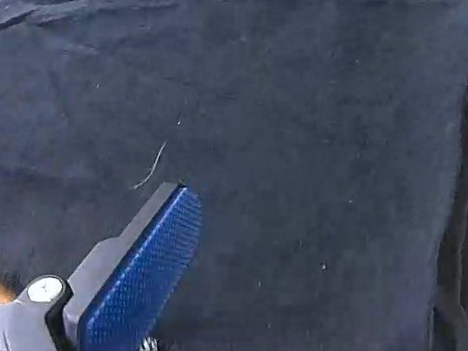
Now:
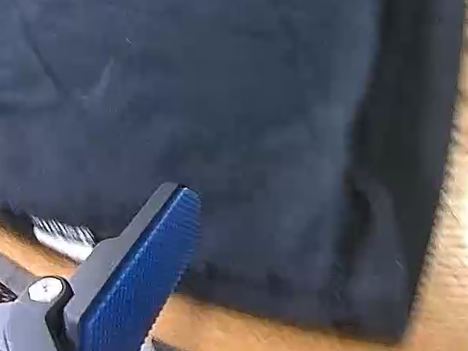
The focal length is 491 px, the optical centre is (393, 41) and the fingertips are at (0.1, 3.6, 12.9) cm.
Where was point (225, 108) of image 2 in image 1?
[291, 218]
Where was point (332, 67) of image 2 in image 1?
[409, 181]
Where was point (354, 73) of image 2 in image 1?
[435, 191]
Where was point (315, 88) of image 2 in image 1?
[392, 207]
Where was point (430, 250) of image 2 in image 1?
out of view
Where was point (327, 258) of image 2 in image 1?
out of view
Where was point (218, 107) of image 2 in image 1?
[283, 216]
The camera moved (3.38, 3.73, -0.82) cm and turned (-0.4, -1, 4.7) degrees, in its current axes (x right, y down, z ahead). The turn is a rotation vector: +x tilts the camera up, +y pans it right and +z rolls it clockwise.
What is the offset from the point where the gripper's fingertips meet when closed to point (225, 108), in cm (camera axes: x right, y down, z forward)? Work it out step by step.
In image 1: (291, 218)
Lens distortion: large, but it has little effect on this depth
Corrected for the turn = (291, 218) rotated by (0.4, 1, -4.7) degrees = (315, 221)
Parallax in y = 221 - 108 = 113 px
Pixels from centre = 221 - 41 = 180 px
Depth = (focal length × move down - pixels from centre × move ahead) / parallax = (491 × 3.73 - 180 × (-0.82)) / 113 = (1831.43 - (-147.6)) / 113 = 1979.03 / 113 = 17.5 cm
Right of the camera ≈ -6.3 cm
Down from the camera ≈ 2.5 cm
From the fingertips = (right, down, depth) - fingertips = (-6.3, 2.5, 17.5) - (0.1, 3.6, 12.9) = (-6.4, -1.1, 4.6) cm
Between the fingers? no
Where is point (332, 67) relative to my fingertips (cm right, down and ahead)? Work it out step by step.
In image 1: (409, 181)
Lens distortion: small
Corrected for the turn = (409, 181) rotated by (0.4, 1, -4.7) degrees = (429, 175)
Parallax in y = 175 - 67 = 108 px
Pixels from centre = 175 - 41 = 134 px
Depth = (focal length × move down - pixels from centre × move ahead) / parallax = (491 × 3.73 - 134 × (-0.82)) / 108 = (1831.43 - (-109.88)) / 108 = 1941.31 / 108 = 18.0 cm
Right of the camera = (x - centre x) × depth / focal length = (332 - 393) × 18.0 / 491 = -2.2 cm
Down from the camera = (y - centre y) × depth / focal length = (67 - 41) × 18.0 / 491 = 1.0 cm
From the fingertips = (right, down, depth) - fingertips = (-2.2, 1.0, 18.0) - (0.1, 3.6, 12.9) = (-2.3, -2.6, 5.1) cm
Between the fingers? no
